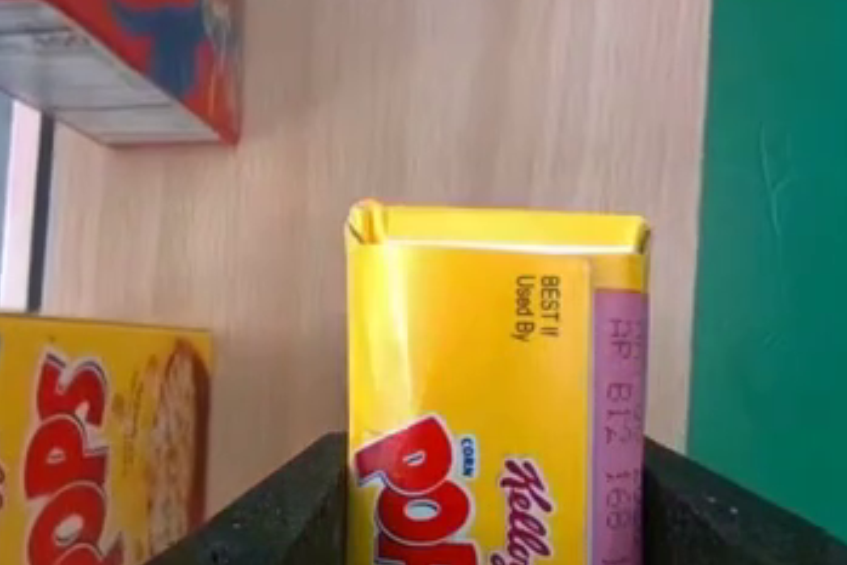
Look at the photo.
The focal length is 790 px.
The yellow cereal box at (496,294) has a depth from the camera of 86 millimetres.
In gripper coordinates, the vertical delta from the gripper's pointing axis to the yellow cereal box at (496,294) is 30 millimetres up.
